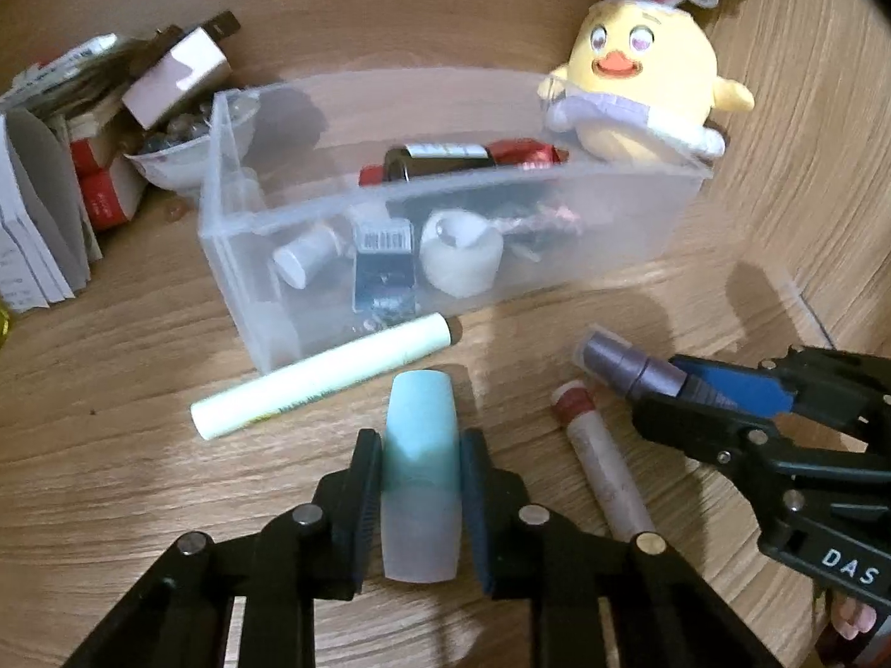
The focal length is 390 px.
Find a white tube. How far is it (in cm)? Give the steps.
Location: (304, 381)
Edges: (313, 356), (328, 394)
Size in pixels = sqrt((328 - 313)^2 + (394 - 356)^2) = 41 px
True size: about 1.6 cm
Depth = focal length * true size / size in pixels = 390 * 1.6 / 41 = 15.2 cm
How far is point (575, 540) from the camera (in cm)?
6.8
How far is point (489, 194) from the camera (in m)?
0.124
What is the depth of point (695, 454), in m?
0.102
